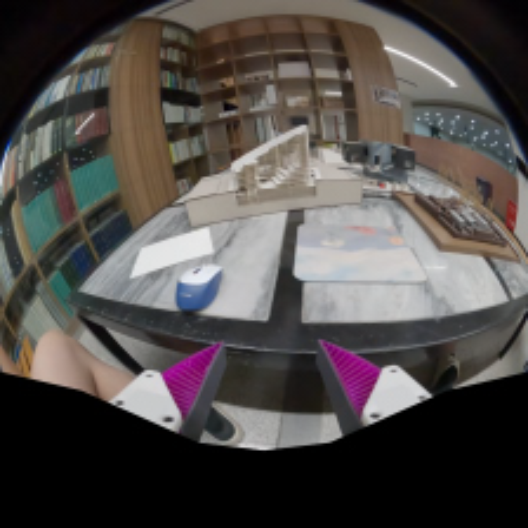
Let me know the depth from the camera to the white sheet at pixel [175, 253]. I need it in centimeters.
46.3 cm
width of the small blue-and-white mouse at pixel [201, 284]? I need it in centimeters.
6.5 cm
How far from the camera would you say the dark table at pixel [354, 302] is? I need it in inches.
11.2 in
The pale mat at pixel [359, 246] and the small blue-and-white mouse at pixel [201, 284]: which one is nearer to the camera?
the small blue-and-white mouse
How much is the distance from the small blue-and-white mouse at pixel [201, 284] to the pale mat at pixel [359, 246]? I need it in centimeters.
32.1 cm
